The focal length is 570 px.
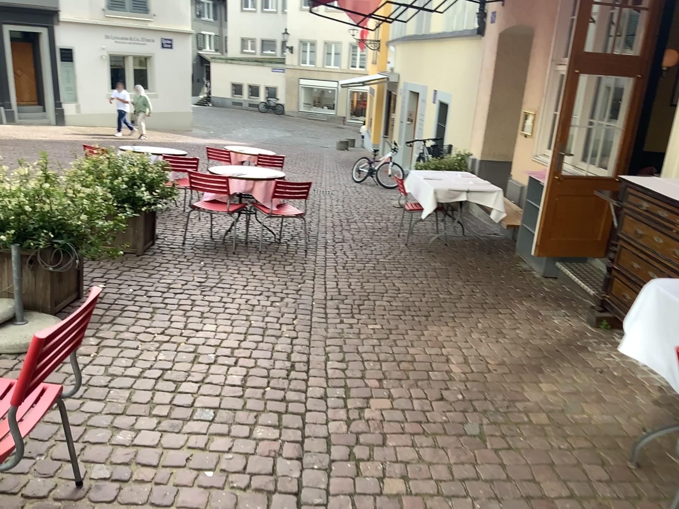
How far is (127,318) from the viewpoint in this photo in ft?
11.7

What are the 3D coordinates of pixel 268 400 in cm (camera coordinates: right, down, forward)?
(-32, 71, 274)

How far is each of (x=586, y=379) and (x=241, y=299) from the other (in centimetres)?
235

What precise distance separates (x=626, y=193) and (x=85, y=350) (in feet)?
11.3

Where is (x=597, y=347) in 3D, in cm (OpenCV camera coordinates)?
(169, 60, 364)

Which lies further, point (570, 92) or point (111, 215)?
point (570, 92)

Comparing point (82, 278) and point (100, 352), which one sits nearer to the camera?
point (100, 352)

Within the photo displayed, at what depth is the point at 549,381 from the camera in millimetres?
3084

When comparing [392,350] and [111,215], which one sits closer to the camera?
[392,350]

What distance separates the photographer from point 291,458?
2.29 metres

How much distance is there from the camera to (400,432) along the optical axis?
2521mm

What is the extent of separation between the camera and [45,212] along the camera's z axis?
3.38m

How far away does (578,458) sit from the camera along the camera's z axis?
2.37m

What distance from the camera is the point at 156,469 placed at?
7.00 ft

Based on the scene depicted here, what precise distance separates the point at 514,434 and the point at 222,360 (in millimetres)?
1553

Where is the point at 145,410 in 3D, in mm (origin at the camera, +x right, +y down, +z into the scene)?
(-837, 695, 2516)

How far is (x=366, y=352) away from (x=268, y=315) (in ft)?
2.78

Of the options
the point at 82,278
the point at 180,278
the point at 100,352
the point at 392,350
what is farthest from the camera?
the point at 180,278

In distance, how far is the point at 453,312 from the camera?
4.17m

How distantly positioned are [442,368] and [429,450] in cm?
86

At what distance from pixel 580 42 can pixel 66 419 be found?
444 cm

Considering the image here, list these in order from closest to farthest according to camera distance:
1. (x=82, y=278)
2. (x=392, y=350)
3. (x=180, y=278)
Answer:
(x=392, y=350) < (x=82, y=278) < (x=180, y=278)

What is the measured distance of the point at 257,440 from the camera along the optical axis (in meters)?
2.39
